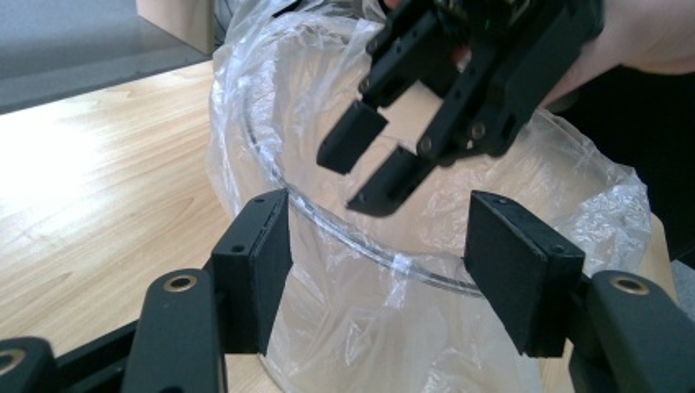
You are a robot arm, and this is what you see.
[request] When you look at this picture and think about how far things are from the camera, which would you say is nearer, the point at (205,140) or the point at (372,212)?
[reply] The point at (372,212).
[request] The point at (59,74) and the point at (92,234): distance?
[reply] Approx. 64.0 inches.
[request] depth of the point at (92,234)
[reply] Approx. 9.9 inches.
[request] Which has the larger depth value, the point at (118,43) or the point at (435,63)?
[reply] The point at (118,43).
[request] Which is further into the scene, the point at (238,244) or the point at (59,74)?
[reply] The point at (59,74).
